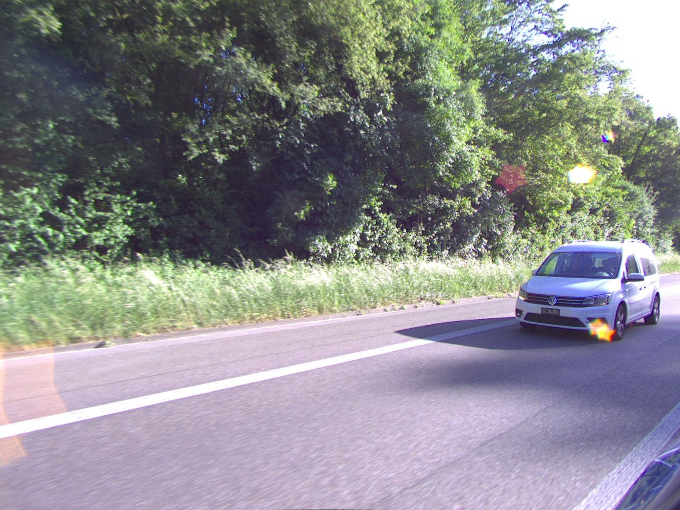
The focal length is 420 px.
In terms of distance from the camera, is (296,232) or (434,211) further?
(434,211)

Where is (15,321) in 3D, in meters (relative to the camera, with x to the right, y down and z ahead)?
(-4.82, 0.95, 6.14)

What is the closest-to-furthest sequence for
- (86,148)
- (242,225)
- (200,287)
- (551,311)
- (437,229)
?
1. (551,311)
2. (200,287)
3. (86,148)
4. (242,225)
5. (437,229)

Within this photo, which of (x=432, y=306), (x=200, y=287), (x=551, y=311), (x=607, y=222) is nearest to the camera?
(x=551, y=311)

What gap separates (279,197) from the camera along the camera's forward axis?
40.5 feet

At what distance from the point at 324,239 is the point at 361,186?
8.94ft

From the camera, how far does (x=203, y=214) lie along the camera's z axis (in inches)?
477

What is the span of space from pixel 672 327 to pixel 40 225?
44.8 feet

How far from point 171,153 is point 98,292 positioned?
18.3ft

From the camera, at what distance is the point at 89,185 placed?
10.0 metres

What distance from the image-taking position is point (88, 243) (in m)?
9.57

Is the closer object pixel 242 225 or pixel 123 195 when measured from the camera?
pixel 123 195

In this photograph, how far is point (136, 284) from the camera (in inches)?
307

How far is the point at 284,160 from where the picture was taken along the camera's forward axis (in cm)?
1309

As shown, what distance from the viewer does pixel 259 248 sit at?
507 inches

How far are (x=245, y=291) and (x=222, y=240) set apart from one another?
11.3 feet

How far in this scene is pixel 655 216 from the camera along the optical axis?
4248 centimetres

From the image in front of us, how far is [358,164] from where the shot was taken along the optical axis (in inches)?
544

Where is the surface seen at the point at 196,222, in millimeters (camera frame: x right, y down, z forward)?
(-4049, -876, 11766)

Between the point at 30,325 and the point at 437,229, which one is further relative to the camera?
the point at 437,229

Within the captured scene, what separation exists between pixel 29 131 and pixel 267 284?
6.28 meters

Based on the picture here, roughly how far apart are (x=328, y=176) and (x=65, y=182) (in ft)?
23.0

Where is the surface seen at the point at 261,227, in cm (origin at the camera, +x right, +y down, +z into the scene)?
(-259, -88, 1377)
